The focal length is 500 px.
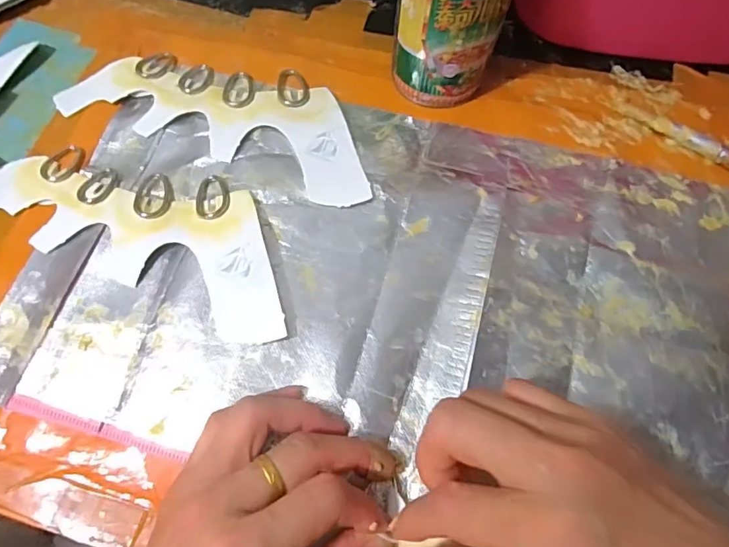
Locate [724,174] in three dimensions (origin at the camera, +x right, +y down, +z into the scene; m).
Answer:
(0.221, -0.061, 0.314)

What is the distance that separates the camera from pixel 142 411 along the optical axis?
0.820 ft

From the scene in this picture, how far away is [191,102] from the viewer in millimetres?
317

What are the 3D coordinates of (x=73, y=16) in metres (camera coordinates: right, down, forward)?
(-0.216, -0.190, 0.347)

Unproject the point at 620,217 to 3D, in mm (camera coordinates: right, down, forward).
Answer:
(151, -34, 300)

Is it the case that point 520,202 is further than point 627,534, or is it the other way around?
point 520,202

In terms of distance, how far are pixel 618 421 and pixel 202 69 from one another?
12.92 inches

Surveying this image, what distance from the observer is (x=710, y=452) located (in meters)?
0.256

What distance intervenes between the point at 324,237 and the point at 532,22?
0.218m

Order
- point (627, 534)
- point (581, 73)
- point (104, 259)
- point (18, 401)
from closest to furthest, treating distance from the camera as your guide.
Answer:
1. point (627, 534)
2. point (18, 401)
3. point (104, 259)
4. point (581, 73)

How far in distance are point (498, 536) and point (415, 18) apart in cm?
25.3

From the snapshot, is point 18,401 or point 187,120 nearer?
point 18,401

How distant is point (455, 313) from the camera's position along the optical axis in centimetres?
27.8

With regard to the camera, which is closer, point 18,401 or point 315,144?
point 18,401

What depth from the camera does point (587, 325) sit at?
0.922 ft

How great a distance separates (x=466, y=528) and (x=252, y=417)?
0.325 feet

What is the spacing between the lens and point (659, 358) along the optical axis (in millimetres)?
273

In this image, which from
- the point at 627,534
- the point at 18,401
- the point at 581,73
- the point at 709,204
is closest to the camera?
the point at 627,534

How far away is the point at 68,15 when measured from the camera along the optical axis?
0.348 meters

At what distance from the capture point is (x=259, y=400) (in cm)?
23.0

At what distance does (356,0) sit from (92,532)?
371 millimetres

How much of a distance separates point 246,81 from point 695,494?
343 millimetres

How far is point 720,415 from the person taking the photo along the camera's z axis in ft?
0.861
